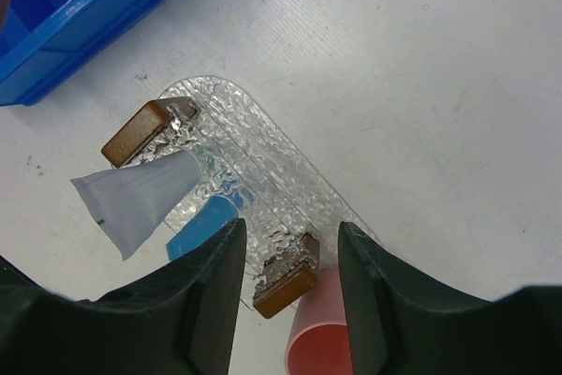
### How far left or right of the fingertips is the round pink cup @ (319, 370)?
My estimate is 2.2 cm to the right.

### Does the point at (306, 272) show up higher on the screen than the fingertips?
No.

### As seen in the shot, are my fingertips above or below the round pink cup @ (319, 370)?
In the shot, the fingertips are above the round pink cup @ (319, 370).

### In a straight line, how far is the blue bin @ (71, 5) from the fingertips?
Close to 22.4 cm.

